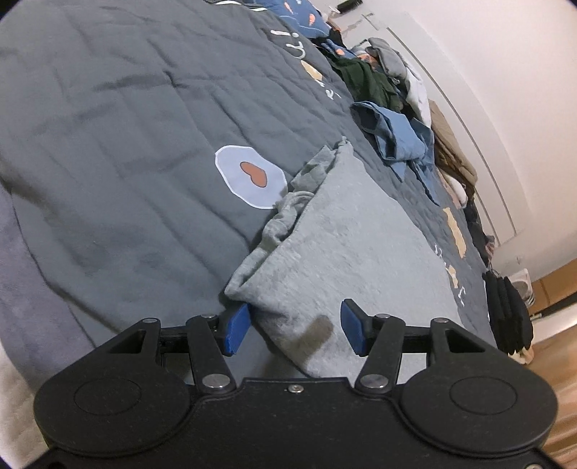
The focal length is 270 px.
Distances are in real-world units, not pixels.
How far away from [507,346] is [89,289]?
1.27 meters

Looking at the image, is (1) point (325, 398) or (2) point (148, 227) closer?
(1) point (325, 398)

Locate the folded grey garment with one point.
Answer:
[346,252]

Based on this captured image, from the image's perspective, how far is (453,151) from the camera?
1241 mm

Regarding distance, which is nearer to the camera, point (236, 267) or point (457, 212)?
point (236, 267)

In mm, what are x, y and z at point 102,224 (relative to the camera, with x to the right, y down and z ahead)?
(-99, -7, 112)

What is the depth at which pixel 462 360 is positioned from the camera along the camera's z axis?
61 millimetres

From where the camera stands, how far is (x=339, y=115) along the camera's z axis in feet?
1.46

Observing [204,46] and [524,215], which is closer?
[204,46]

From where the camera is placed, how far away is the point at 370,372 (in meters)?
0.07

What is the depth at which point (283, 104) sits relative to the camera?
315 millimetres

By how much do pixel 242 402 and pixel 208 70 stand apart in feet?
0.96

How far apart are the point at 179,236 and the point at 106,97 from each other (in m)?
0.12

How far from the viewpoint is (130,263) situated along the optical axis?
11.7 centimetres

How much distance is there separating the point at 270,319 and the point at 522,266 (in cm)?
245.6

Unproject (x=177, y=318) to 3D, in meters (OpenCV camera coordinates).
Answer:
(-0.060, 0.041, 0.124)

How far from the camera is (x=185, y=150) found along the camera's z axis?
17.4 centimetres

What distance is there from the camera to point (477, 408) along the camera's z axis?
0.04m

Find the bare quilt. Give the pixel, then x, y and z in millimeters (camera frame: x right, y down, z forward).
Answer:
[126, 144], at (-108, -60, 141)
